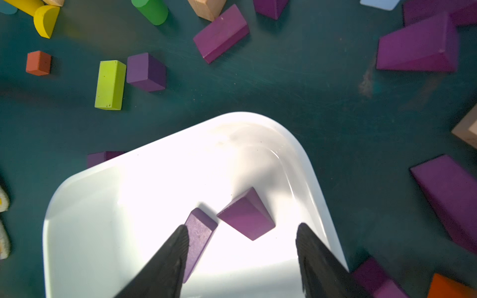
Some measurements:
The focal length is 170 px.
Tracing a straight line with your finger from the purple oblong brick at <144, 70> toward the purple cube at <227, 29>, do you move right or left?

right

To widen the gap between the purple cube at <227, 29> and the orange cube at <43, 62>, which way in the picture should the purple cube at <227, 29> be slid, right or left?

right

If the orange cube at <43, 62> were pushed directly away from the purple oblong brick at <144, 70>, would it move to the right or left in the image?

left

